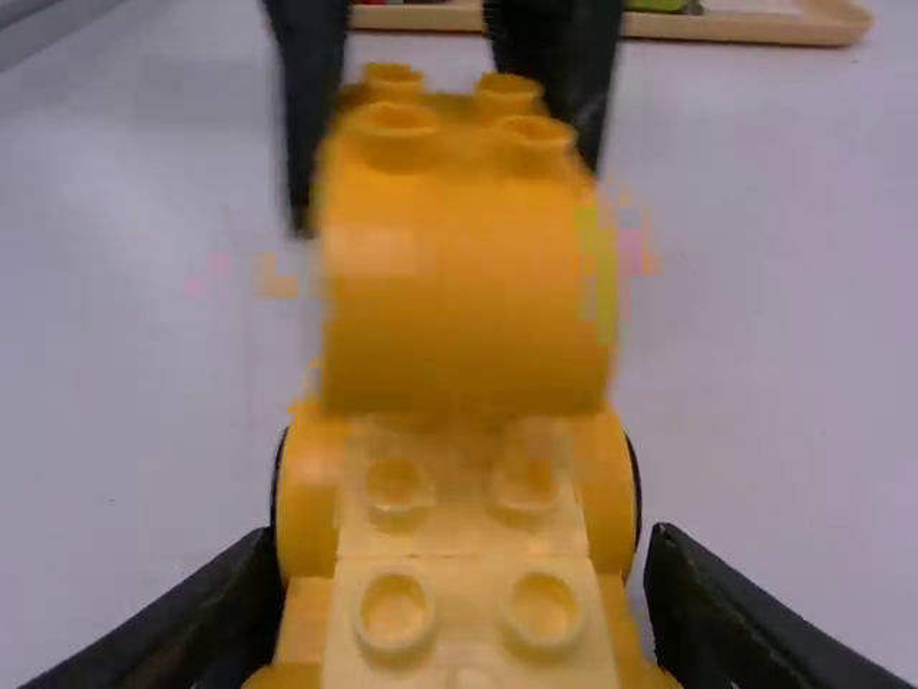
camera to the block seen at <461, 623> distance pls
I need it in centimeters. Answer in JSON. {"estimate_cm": 6.3}
